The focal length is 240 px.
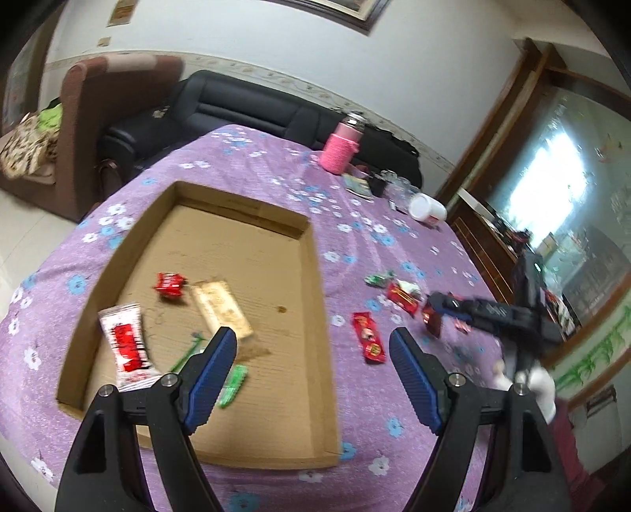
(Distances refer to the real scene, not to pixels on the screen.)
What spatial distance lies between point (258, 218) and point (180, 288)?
0.17 metres

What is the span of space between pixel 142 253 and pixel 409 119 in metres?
1.96

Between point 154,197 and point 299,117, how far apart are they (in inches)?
53.07

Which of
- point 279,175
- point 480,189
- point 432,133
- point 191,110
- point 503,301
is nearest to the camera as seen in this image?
point 279,175

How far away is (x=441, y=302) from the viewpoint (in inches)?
10.45

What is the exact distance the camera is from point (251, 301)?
24.8 cm

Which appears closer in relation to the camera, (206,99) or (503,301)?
(503,301)

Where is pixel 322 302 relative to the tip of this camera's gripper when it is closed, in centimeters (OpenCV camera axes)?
(0.9, 0.4, 11.6)

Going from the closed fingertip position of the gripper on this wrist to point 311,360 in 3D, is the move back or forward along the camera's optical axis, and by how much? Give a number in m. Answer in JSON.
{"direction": "forward", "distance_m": 0.089}

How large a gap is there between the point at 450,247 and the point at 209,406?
771 millimetres

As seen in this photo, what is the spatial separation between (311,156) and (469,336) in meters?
0.63

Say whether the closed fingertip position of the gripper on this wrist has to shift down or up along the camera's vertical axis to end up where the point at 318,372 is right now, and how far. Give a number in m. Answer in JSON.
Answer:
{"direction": "down", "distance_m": 0.062}

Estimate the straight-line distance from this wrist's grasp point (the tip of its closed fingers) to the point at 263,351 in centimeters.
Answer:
10.5

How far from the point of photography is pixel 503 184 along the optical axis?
1.25m

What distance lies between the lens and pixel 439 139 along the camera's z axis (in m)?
1.62

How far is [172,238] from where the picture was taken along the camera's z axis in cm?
25.7

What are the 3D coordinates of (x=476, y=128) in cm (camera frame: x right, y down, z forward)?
(142.5, -119.3, 151.7)

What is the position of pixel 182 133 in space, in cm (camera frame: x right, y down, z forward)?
(-81.9, -81.8, 119.1)

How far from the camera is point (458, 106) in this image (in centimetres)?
142.0

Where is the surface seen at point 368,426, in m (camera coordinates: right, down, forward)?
(0.054, 0.161, 0.199)

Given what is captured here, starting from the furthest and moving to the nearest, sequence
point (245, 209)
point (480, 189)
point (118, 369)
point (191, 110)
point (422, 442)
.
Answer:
point (480, 189), point (191, 110), point (245, 209), point (422, 442), point (118, 369)

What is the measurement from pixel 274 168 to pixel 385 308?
0.39 meters

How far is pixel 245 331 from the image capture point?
8.21 inches

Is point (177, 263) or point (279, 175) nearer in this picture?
point (177, 263)

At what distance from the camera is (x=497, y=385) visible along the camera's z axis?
19.5 cm

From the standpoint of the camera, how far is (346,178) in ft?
2.17

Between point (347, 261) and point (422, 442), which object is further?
point (347, 261)
